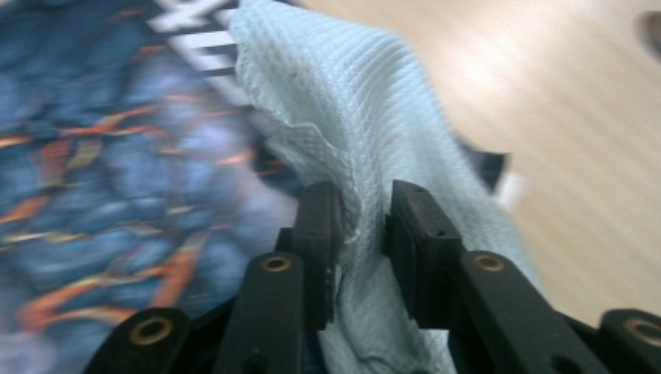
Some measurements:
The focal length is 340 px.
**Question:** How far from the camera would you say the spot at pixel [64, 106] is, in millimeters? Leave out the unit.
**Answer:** 114

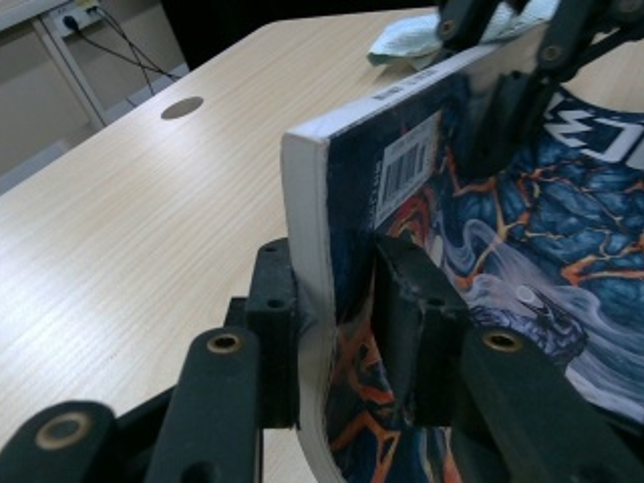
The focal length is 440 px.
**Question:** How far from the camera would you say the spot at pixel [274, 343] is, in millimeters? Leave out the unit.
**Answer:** 75

